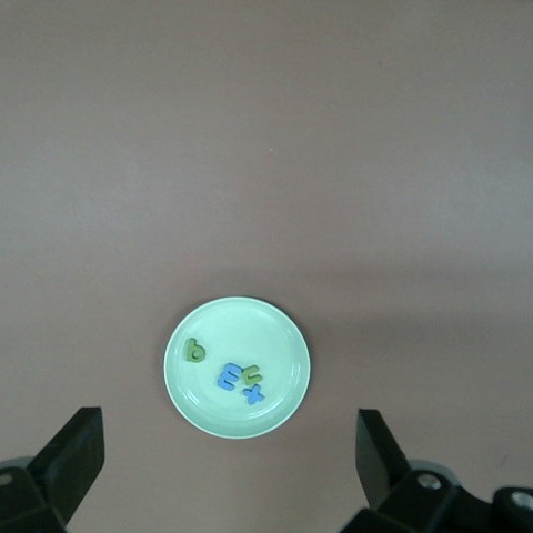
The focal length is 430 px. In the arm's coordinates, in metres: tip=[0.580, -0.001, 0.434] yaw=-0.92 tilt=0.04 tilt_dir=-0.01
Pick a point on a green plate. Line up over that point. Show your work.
Green plate: at (244, 333)
Where the gripper would land: (241, 300)
Gap right in the image ≈ 0.003 m
Gap up in the image ≈ -0.049 m
Image right, in the arm's axes = (cos(yaw), sin(yaw)) = (cos(-0.92), sin(-0.92)) = (0.606, -0.796)
Image up, in the arm's axes = (-sin(yaw), cos(yaw)) = (0.796, 0.606)
Move = gap right × image right + gap up × image up = 0.003 × (0.606, -0.796) + (-0.049) × (0.796, 0.606) = (-0.037, -0.032) m
Goal = tip + move = (0.580, -0.001) + (-0.037, -0.032) = (0.543, -0.033) m
Length of the move = √((-0.037)² + (-0.032)²) = 0.049 m
Lined up before moving (within 0.02 m)? 0.049 ≥ 0.02, so no
